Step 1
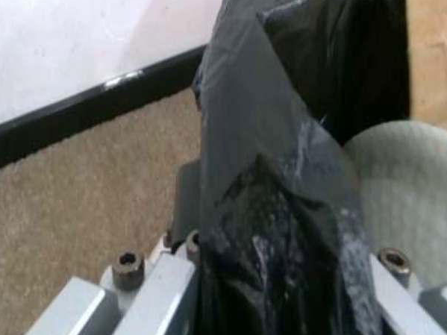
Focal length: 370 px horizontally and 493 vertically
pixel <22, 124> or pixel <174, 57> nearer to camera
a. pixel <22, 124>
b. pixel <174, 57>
a
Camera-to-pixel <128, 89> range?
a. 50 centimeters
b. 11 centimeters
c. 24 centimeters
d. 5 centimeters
a
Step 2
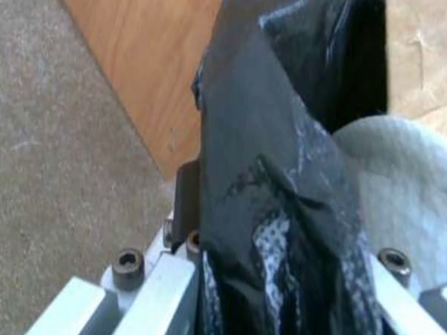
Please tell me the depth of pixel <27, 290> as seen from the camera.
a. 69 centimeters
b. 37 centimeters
b
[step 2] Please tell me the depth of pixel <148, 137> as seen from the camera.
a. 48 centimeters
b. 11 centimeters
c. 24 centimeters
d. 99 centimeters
a
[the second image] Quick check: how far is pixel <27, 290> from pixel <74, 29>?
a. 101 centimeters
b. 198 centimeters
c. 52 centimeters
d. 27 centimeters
d
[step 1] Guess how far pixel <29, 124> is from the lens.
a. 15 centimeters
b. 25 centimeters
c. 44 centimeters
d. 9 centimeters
c
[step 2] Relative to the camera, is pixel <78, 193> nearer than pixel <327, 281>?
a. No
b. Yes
a
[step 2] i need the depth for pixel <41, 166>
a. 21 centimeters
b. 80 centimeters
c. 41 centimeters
c
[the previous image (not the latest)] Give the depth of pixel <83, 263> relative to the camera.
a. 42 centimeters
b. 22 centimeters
a
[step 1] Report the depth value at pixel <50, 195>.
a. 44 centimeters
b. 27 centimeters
a
